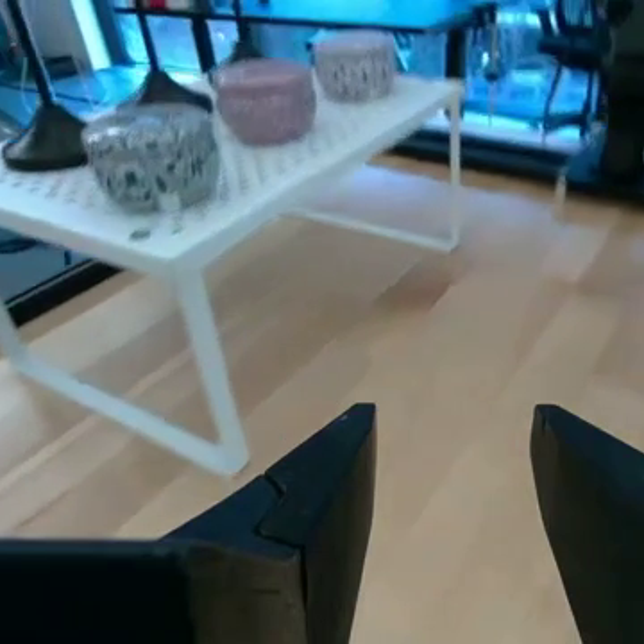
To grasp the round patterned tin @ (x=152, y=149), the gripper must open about 58 millimeters.
